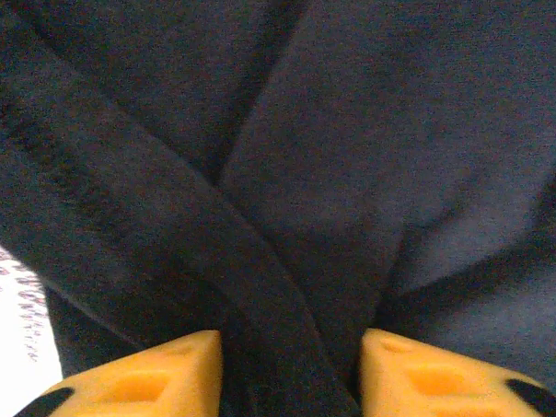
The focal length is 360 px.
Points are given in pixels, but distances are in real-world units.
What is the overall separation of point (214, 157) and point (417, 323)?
0.227 feet

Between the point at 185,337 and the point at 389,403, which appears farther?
the point at 185,337

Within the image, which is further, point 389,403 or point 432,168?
point 432,168

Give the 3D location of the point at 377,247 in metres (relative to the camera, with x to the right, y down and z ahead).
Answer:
(0.025, 0.010, 0.091)

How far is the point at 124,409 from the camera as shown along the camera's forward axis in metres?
0.059

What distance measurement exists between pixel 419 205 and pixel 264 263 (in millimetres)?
42

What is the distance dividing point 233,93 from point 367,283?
2.32 inches

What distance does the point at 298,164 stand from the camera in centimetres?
9.1

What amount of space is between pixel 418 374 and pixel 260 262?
43 mm

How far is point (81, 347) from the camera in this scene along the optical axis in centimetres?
10.3

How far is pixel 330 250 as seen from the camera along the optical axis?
91mm

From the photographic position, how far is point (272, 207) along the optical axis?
0.092 meters

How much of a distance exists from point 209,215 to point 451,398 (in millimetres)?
64

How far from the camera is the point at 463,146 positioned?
0.089m

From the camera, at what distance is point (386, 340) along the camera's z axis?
0.266 ft

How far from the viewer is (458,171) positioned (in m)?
0.089

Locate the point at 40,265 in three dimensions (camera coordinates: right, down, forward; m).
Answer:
(-0.063, 0.015, 0.094)

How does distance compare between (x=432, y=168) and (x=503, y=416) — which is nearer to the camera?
(x=503, y=416)

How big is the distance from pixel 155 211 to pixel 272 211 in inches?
1.16

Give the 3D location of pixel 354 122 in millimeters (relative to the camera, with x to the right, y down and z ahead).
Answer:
(19, -21, 89)

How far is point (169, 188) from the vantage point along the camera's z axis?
9.1 cm
